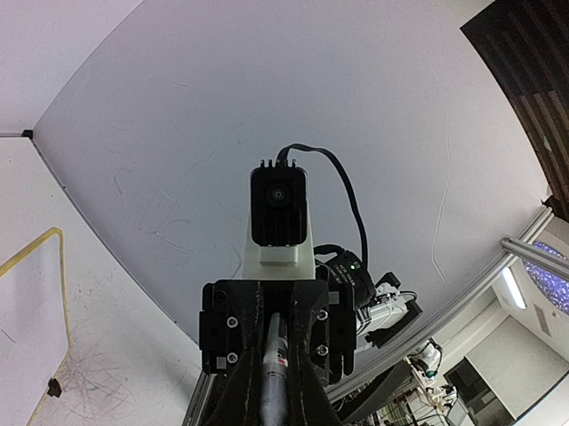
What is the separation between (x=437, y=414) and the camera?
1862 mm

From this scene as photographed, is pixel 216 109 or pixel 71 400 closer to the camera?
pixel 71 400

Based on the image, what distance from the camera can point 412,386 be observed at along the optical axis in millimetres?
2428

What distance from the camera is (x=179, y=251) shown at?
643 millimetres

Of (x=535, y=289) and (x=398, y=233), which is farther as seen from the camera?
(x=535, y=289)

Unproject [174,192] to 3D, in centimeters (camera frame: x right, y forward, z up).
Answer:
(-22.0, 62.9, 3.3)

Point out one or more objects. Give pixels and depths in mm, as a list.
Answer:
- marker [276,356]: 92 mm

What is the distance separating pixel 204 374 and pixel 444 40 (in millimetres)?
927

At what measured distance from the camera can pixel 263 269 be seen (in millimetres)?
206

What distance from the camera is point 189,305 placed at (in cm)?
65.3

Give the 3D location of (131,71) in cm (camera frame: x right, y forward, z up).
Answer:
(-33.1, 58.7, 31.0)

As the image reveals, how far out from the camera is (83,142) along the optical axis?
61.0 centimetres

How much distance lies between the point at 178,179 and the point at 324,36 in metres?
0.438

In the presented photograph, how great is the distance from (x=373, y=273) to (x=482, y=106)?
474 mm

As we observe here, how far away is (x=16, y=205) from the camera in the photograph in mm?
435

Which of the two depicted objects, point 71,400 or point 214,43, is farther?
point 214,43

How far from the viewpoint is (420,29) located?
55.4 cm

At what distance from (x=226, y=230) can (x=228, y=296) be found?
0.467 m
